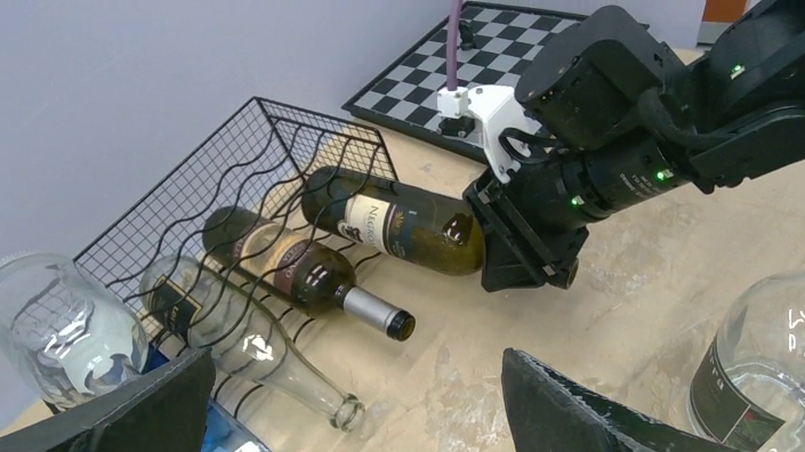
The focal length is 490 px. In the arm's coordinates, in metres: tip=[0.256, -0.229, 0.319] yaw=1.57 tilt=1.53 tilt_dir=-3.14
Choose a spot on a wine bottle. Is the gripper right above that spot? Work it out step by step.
Wine bottle: at (199, 305)
Going straight down, the gripper lands: below the picture
Offset right in the picture ≈ -0.244 m
Offset up in the picture ≈ 0.220 m
Picture right, in the arm's axes = (cos(yaw), sin(yaw)) = (cos(1.57), sin(1.57)) = (0.001, 1.000)
Picture up, in the arm's axes = (-sin(yaw), cos(yaw)) = (-1.000, 0.001)
Move = offset right × picture right + offset up × picture up = -0.244 × (0.001, 1.000) + 0.220 × (-1.000, 0.001) = (-0.220, -0.244) m
New position = tip + move = (0.256, -0.229) + (-0.220, -0.244) = (0.036, -0.473) m
Distance to move = √((-0.220)² + (-0.244)²) = 0.329 m
Lined up (within 0.02 m)? 0.329 ≥ 0.02, so no
